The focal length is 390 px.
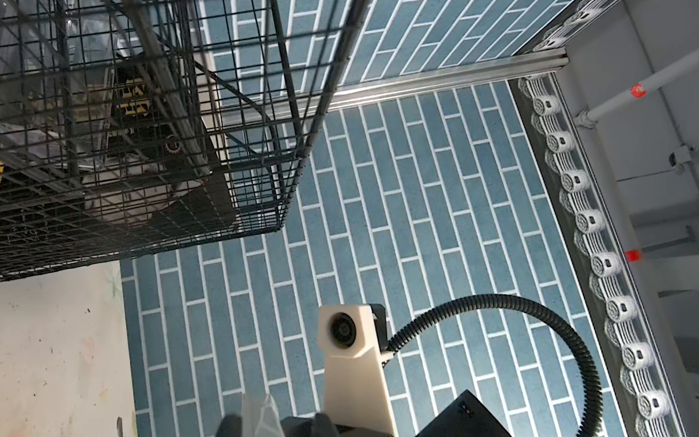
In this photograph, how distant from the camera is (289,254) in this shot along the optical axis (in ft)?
2.392

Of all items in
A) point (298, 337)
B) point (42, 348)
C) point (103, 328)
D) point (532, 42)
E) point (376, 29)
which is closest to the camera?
point (42, 348)

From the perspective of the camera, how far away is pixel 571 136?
90.4 centimetres

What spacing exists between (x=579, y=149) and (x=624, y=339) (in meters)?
0.345

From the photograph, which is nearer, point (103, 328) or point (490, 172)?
point (103, 328)

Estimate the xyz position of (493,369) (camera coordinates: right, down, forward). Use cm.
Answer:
(24.7, 25.3, 77.9)

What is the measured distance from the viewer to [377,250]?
2.522ft

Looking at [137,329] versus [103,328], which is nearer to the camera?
[103,328]

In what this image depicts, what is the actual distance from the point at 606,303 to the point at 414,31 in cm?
59.4

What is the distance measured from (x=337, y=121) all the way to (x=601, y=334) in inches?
24.19

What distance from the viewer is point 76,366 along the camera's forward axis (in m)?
0.403

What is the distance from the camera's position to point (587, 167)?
0.898 meters

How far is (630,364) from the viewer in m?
0.836

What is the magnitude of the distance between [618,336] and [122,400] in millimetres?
873

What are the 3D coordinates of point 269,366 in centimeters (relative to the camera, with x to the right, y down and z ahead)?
(-14.8, 24.6, 68.8)

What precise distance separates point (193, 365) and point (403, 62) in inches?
25.63

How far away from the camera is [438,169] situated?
0.826 metres

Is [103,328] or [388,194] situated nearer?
[103,328]

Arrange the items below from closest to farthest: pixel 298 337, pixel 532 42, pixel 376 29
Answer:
1. pixel 376 29
2. pixel 298 337
3. pixel 532 42

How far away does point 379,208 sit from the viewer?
78.4 centimetres

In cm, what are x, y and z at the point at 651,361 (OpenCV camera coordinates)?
(53.3, 24.0, 84.6)

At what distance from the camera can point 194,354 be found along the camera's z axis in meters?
0.662

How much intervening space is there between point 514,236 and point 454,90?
298 millimetres
